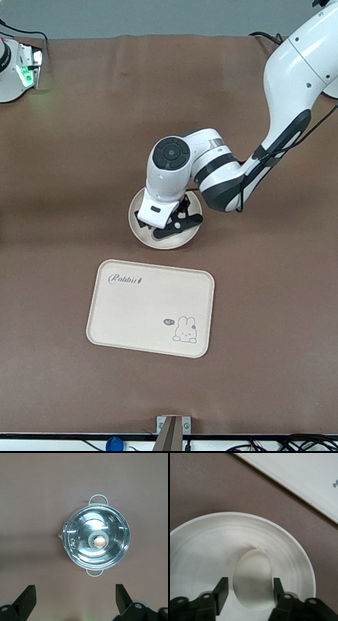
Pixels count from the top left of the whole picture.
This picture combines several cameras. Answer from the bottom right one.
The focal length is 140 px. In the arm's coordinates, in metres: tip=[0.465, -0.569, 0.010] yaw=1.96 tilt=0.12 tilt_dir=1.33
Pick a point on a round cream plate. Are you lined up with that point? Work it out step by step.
Round cream plate: pixel (188, 554)
Where the gripper would land: (250, 589)
Error right in the picture ≈ -0.071 m
Error up in the picture ≈ 0.045 m
Picture right, in the arm's axes = (cos(yaw), sin(yaw)) = (cos(1.96), sin(1.96)) = (-0.379, 0.925)
Picture up, in the arm's axes = (-sin(yaw), cos(yaw)) = (-0.925, -0.379)
Move = error right × picture right + error up × picture up = -0.071 × (-0.379, 0.925) + 0.045 × (-0.925, -0.379) = (-0.015, -0.083) m
Target = tip + move = (0.465, -0.569) + (-0.015, -0.083) = (0.450, -0.652) m
Distance to move = √((-0.015)² + (-0.083)²) = 0.084 m
Lined up (within 0.02 m)? 0.084 ≥ 0.02, so no
